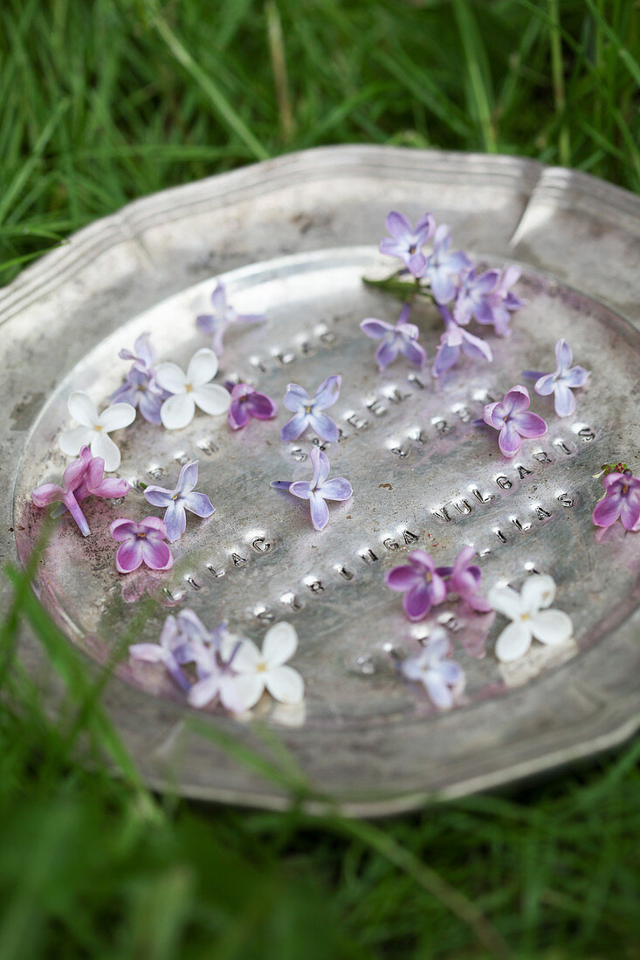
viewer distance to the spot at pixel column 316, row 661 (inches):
13.9
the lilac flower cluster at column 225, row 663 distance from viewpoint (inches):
13.6
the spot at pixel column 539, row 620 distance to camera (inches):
13.7
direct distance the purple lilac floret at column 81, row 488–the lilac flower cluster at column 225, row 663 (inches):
2.8
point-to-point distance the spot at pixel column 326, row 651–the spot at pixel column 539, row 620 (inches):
2.1
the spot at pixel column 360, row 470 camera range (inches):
15.4
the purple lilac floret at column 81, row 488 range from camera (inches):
15.1
